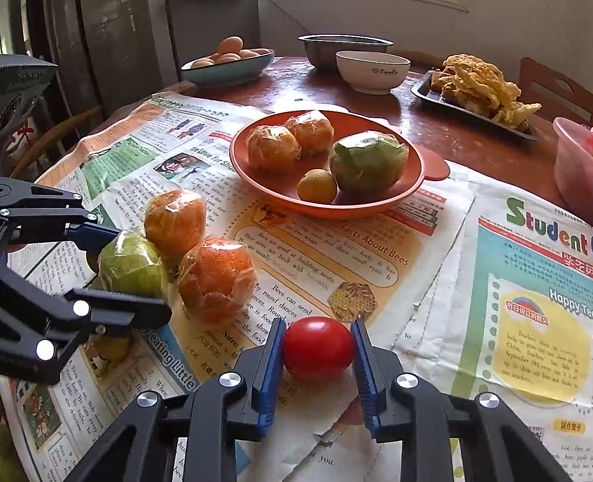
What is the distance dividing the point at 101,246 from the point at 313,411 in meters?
0.15

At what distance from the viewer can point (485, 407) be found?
0.175ft

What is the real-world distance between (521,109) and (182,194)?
0.44 metres

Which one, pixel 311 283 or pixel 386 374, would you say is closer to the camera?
pixel 386 374

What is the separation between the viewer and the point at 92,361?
11.8 centimetres

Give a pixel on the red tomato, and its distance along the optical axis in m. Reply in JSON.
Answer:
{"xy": [317, 347], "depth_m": 0.100}

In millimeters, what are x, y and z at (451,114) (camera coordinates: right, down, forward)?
(212, -184, 317)

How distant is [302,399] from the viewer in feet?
0.35

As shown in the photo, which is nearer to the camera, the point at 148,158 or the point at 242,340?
the point at 242,340

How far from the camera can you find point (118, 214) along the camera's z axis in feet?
0.67

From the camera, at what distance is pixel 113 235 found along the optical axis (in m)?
0.14

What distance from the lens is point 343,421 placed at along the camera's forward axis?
98 mm

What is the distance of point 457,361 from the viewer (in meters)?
0.11

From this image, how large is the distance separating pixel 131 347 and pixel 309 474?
111 mm

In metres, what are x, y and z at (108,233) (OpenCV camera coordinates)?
(-0.116, -0.007, 0.141)

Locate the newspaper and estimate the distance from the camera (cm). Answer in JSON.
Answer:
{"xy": [460, 243], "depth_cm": 15.9}

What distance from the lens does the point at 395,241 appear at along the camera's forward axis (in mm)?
165

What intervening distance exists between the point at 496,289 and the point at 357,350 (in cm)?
10.5

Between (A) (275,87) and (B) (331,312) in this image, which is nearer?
(B) (331,312)
